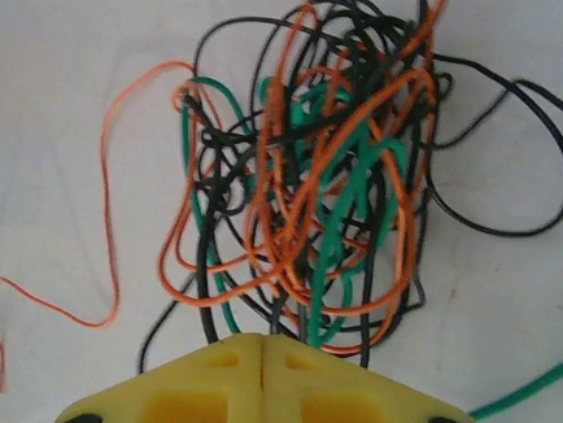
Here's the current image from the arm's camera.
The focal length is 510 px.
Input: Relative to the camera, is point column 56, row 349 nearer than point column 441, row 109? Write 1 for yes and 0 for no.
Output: 0
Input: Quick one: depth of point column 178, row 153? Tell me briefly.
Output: I'd estimate 9.3 inches.
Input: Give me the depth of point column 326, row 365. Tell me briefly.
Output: Somewhere near 3.1 inches.
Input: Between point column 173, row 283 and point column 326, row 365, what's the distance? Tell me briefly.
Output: Close to 6.3 inches.
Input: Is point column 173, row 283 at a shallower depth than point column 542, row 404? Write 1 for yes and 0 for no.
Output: 0
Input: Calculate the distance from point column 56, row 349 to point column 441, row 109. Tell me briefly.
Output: Best guess: 9.1 inches.
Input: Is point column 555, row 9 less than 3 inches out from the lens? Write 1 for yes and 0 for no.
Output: 0
